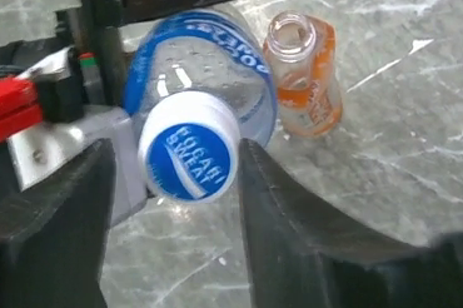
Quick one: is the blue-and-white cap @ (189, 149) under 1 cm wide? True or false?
false
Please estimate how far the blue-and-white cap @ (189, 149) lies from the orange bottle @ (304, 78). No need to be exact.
21 cm
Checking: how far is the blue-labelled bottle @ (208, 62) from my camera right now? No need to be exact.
18 cm
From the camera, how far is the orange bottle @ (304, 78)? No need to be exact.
33 cm
